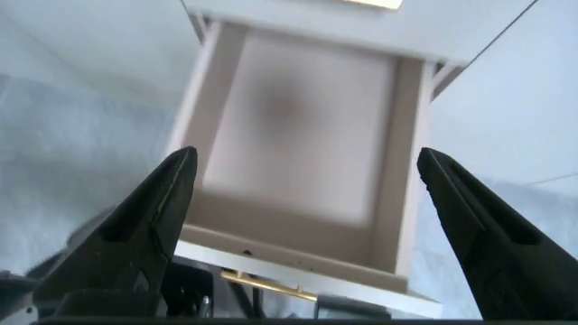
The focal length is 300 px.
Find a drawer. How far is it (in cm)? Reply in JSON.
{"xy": [302, 118], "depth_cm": 53.3}
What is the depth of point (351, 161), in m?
0.515
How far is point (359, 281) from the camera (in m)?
0.356
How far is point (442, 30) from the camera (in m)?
0.340
